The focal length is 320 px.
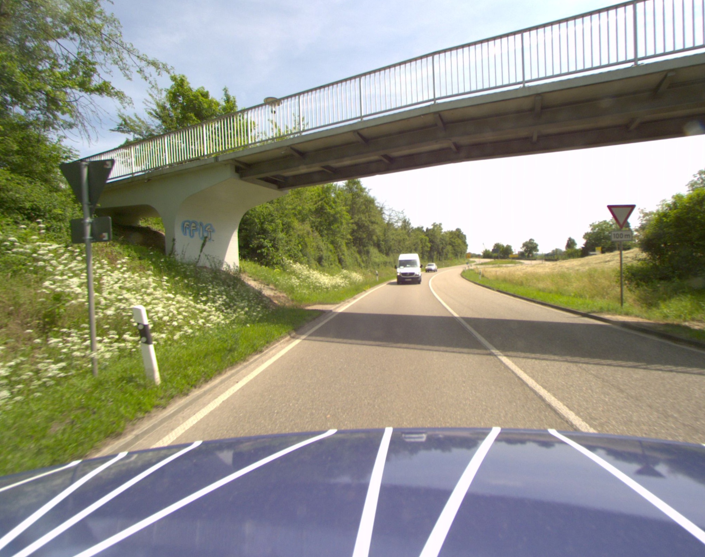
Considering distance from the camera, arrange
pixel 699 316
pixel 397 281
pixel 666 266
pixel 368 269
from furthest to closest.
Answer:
pixel 368 269 > pixel 397 281 > pixel 666 266 > pixel 699 316

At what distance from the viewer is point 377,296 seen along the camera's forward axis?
1716cm

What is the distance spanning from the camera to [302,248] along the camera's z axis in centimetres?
2151

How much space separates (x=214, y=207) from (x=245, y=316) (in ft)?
20.8

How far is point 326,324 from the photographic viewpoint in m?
9.53

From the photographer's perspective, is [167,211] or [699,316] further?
[167,211]

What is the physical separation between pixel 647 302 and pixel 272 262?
16585 mm

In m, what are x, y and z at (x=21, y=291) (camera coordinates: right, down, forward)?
(-5.59, 0.20, 6.18)

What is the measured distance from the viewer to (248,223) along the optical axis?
17303mm

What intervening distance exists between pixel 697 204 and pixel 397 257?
4863cm

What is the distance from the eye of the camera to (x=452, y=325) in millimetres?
8530

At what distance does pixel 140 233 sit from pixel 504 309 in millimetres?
16664

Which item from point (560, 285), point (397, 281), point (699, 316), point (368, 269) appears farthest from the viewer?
point (368, 269)

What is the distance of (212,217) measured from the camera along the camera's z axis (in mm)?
13801

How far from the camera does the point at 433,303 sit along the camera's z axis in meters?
13.4

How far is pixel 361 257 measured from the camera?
3863 centimetres

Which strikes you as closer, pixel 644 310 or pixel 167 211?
pixel 644 310

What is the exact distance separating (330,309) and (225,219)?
6.24m

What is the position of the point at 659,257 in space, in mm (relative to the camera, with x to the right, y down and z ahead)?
(12026, -800, 11078)

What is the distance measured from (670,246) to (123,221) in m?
24.6

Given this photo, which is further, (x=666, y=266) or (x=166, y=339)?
(x=666, y=266)

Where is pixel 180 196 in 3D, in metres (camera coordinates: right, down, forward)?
(-6.20, -3.00, 12.42)

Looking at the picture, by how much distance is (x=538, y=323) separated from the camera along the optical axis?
8432mm
